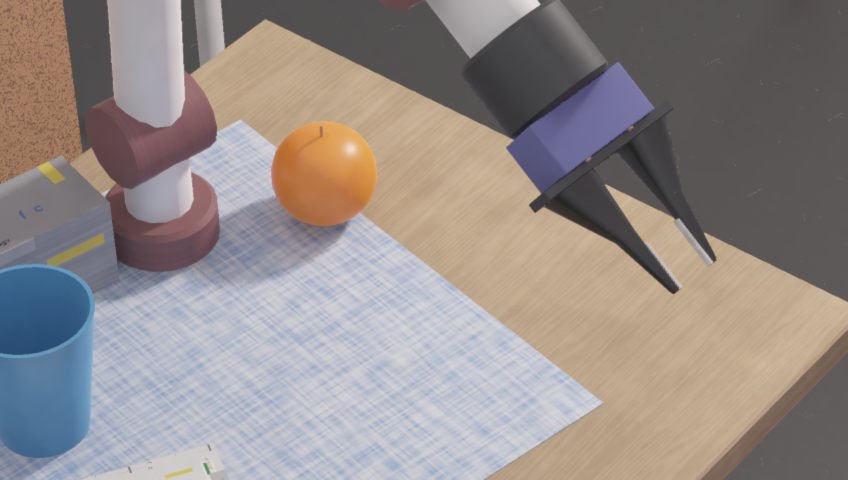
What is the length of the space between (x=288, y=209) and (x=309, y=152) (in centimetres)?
4.8

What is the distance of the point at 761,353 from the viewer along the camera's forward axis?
6.380 ft

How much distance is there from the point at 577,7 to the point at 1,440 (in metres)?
1.53

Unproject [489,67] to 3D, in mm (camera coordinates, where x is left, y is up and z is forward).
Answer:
(-35, 92, 1506)

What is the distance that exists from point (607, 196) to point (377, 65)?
1.72m

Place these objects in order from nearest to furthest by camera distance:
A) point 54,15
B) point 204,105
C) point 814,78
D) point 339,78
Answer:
point 204,105, point 339,78, point 54,15, point 814,78

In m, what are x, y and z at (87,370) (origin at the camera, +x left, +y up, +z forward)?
(0.221, -0.086, 1.854)

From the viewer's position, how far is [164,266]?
201.0 centimetres

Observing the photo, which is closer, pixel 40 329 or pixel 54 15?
pixel 40 329

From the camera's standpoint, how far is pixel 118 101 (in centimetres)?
194.3

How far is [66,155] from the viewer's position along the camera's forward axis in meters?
2.53

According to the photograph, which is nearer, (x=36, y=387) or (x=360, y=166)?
(x=36, y=387)

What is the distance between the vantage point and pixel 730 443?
74.07 inches

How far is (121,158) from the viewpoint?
1.96 meters

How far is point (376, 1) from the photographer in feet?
10.85

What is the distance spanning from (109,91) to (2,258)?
1.28 meters

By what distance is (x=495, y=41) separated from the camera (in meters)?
1.50
